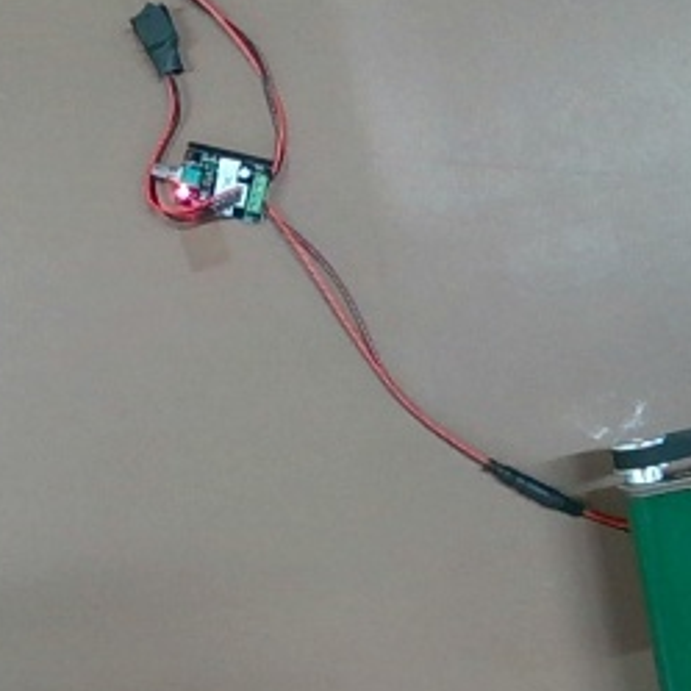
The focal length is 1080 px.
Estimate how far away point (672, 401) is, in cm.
59.7
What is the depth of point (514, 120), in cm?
58.8
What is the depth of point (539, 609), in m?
0.613
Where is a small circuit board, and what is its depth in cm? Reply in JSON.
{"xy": [217, 176], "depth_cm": 59.1}
